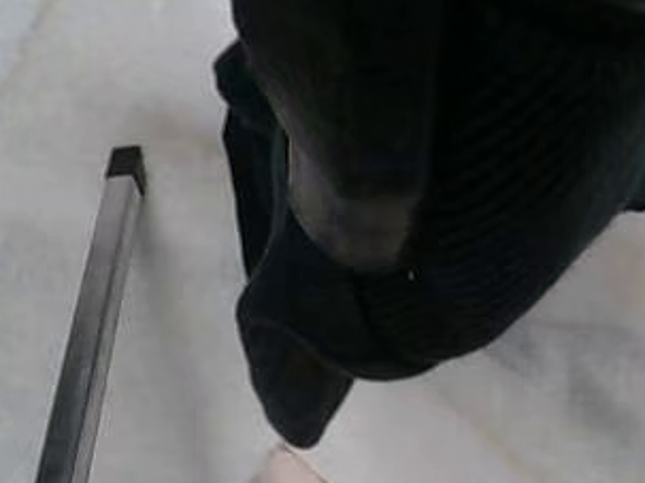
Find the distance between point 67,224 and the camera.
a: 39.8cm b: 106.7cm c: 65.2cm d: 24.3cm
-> c: 65.2cm
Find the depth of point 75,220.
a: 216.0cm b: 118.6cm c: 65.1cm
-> c: 65.1cm
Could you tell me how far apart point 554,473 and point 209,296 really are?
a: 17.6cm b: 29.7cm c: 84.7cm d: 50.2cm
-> b: 29.7cm
